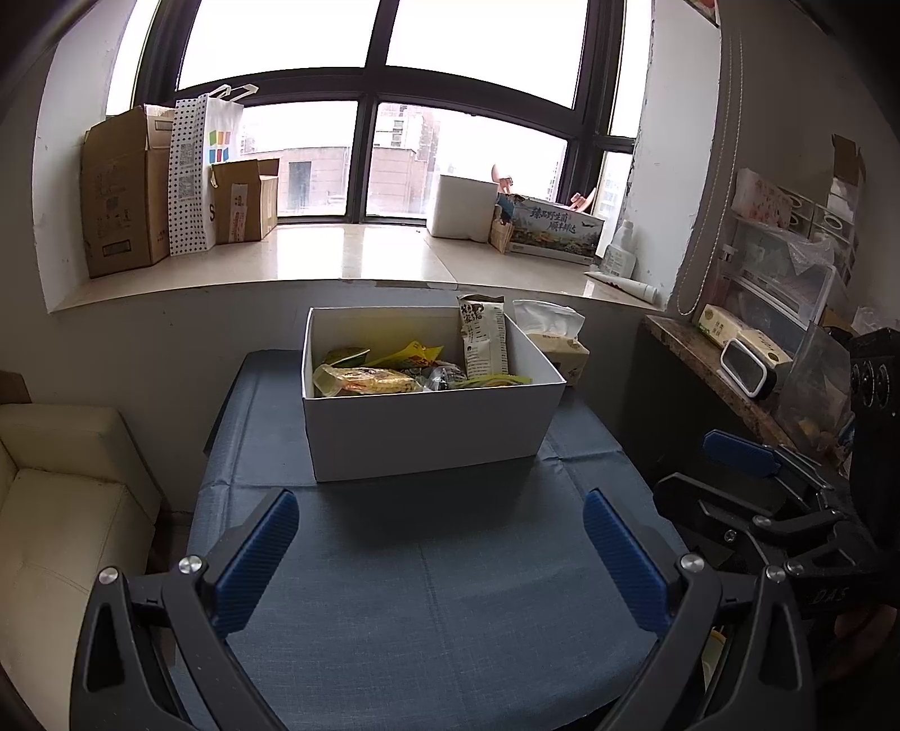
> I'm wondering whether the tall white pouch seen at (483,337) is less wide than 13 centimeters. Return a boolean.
True
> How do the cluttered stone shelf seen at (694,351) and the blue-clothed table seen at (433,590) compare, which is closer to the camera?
The blue-clothed table.
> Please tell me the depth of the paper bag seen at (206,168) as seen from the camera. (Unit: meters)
About 0.533 meters.
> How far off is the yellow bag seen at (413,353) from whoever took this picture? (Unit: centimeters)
About 44.0 centimeters.
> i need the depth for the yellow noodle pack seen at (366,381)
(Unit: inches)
About 14.8 inches.
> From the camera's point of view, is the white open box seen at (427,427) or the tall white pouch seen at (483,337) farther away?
The tall white pouch.
